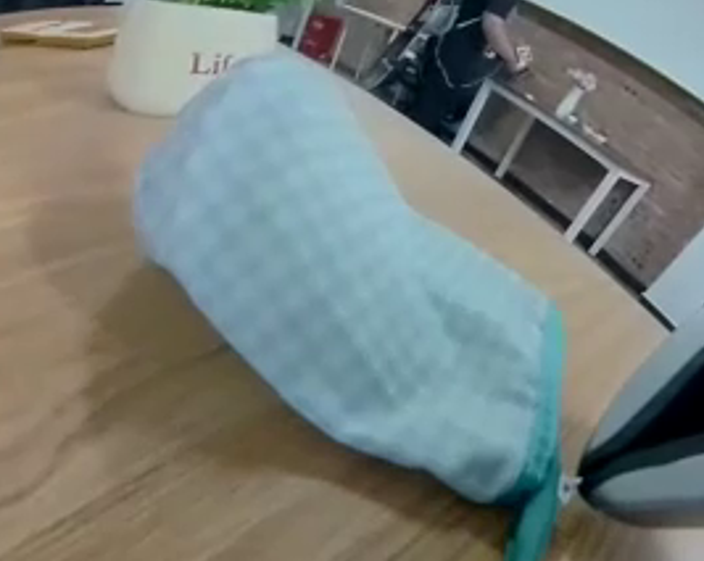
How far off is the surface at (x=533, y=507) from whoever took this picture?
=> 0.3 feet
Say how far the surface at (x=620, y=204) is from the surface at (x=473, y=93).
=> 4.8 feet
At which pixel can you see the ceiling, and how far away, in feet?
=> I can't spot any ceiling.
Estimate how far from the lens the brick wall at (x=668, y=180) is.
=> 8.2 feet
